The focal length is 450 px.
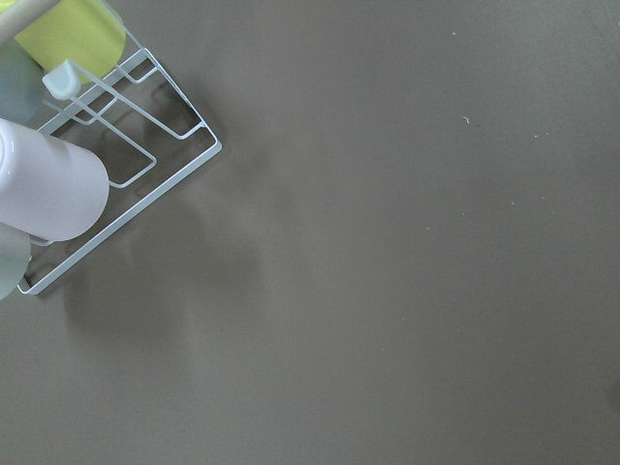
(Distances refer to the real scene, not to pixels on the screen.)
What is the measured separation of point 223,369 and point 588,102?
0.40m

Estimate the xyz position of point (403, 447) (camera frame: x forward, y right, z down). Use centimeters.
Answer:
(36.2, 7.5, 17.1)

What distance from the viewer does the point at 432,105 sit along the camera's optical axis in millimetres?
412

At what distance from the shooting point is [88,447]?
394mm

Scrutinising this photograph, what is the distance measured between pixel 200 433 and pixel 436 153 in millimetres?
319

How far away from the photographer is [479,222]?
1.271 feet

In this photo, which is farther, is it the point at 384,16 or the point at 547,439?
the point at 384,16

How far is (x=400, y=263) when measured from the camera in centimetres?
38.9

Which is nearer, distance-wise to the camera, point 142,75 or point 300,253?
point 300,253

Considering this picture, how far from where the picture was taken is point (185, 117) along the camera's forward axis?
439 millimetres

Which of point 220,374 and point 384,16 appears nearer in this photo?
point 220,374

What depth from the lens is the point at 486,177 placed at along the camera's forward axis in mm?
394

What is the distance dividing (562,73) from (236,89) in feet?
0.98

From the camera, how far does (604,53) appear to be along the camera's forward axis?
1.316ft

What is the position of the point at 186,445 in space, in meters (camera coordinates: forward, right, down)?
(0.384, -0.106, 0.179)

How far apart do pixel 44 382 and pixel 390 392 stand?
0.31m

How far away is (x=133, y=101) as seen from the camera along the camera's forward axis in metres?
0.45

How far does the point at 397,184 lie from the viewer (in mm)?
403

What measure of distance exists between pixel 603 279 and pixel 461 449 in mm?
179

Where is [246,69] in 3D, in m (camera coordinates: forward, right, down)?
(0.443, -0.063, -0.163)

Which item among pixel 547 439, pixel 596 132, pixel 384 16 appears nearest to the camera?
pixel 547 439

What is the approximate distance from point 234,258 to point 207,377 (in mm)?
106

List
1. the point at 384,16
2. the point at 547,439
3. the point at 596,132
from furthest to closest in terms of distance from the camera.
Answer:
1. the point at 384,16
2. the point at 596,132
3. the point at 547,439
